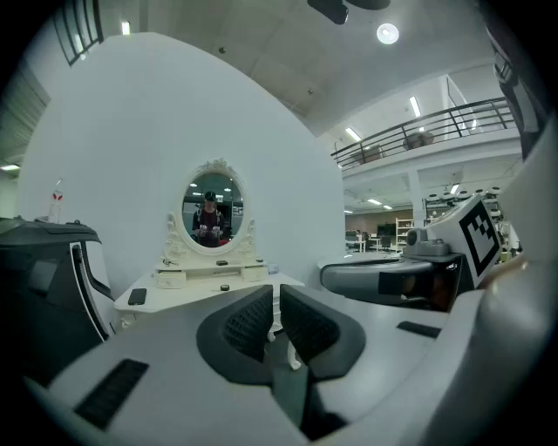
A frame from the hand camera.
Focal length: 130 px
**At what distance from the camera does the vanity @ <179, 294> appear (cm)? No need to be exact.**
51

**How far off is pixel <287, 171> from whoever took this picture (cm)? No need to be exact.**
130

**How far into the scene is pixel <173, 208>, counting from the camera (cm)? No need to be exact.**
75

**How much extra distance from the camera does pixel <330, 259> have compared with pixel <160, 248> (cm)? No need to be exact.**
83

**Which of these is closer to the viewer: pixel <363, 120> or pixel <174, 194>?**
pixel <174, 194>

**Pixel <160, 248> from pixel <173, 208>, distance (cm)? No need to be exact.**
28

